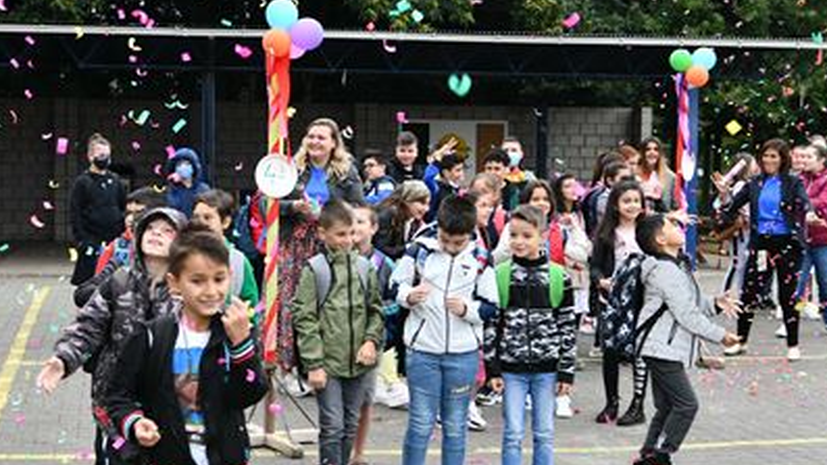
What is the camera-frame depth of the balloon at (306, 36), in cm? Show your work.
Edges: (290, 34), (324, 34)
True size parallel to the image plane ≈ 25.0 cm
Apparent size = 324 - 290 = 34 px
Focal length ≈ 1230 px
Distance = focal length × true size / apparent size = 1230 × 25.0 / 34 = 904.4 cm
